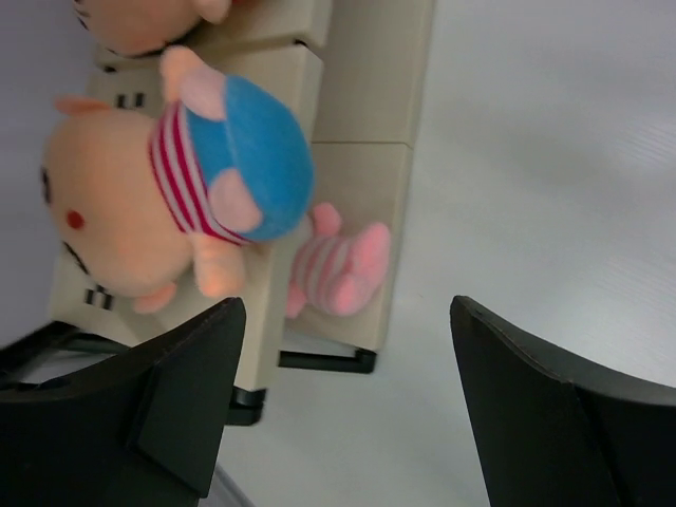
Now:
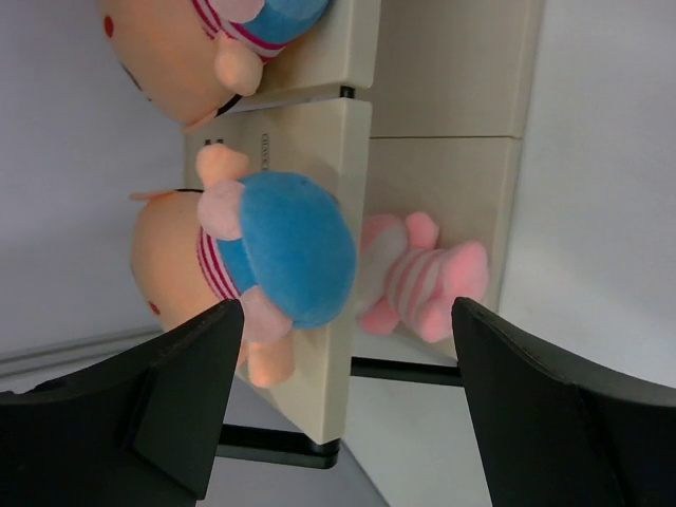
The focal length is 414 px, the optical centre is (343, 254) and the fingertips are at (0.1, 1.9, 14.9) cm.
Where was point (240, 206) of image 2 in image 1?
[225, 90]
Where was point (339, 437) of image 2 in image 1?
[266, 387]
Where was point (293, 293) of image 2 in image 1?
[270, 181]
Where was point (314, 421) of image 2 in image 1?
[247, 361]
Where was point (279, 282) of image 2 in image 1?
[258, 169]
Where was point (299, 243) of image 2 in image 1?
[278, 136]
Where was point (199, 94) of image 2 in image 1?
[155, 18]
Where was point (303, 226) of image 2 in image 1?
[281, 124]
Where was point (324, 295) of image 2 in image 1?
[294, 193]
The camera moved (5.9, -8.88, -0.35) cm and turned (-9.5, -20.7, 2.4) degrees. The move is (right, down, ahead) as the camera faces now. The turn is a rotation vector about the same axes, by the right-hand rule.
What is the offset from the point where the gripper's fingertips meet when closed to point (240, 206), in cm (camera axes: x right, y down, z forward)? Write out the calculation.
Same point in image 1: (225, 90)
Lens distortion: small
With the camera's turn undone = (225, 90) rotated by (9.5, 20.7, -2.4) degrees = (366, 15)
Parallax in y = 15 - 206 = -191 px
Pixels from centre = 15 - 254 = -239 px
Depth = (focal length * move down - pixels from centre * move ahead) / parallax = (414 * (-8.88) - (-239) * (-0.35)) / (-191) = (-3676.32 - 83.65) / (-191) = -3759.97 / (-191) = 19.7 cm
Right of the camera = (x - centre x) * depth / focal length = (240 - 343) * 19.7 / 414 = -4.9 cm
Down from the camera = (y - centre y) * depth / focal length = (206 - 254) * 19.7 / 414 = -2.3 cm
From the fingertips = (right, down, depth) - fingertips = (-4.9, -2.3, 19.7) - (0.1, 1.9, 14.9) = (-5.0, -4.2, 4.8) cm
If I closed now, would that point be between the fingertips? no
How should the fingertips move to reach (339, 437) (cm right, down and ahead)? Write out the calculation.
Same point in image 1: (266, 387)
Lens distortion: small
With the camera's turn undone = (266, 387) rotated by (9.5, 20.7, -2.4) degrees = (422, 314)
Parallax in y = 314 - 437 = -123 px
Pixels from centre = 314 - 254 = 60 px
Depth = (focal length * move down - pixels from centre * move ahead) / parallax = (414 * (-8.88) - 60 * (-0.35)) / (-123) = (-3676.32 - (-21)) / (-123) = -3655.32 / (-123) = 29.7 cm
Right of the camera = (x - centre x) * depth / focal length = (339 - 343) * 29.7 / 414 = -0.3 cm
Down from the camera = (y - centre y) * depth / focal length = (437 - 254) * 29.7 / 414 = 13.1 cm
From the fingertips = (right, down, depth) - fingertips = (-0.3, 13.1, 29.7) - (0.1, 1.9, 14.9) = (-0.4, 11.2, 14.8) cm
If I closed now, would that point be between the fingertips? no
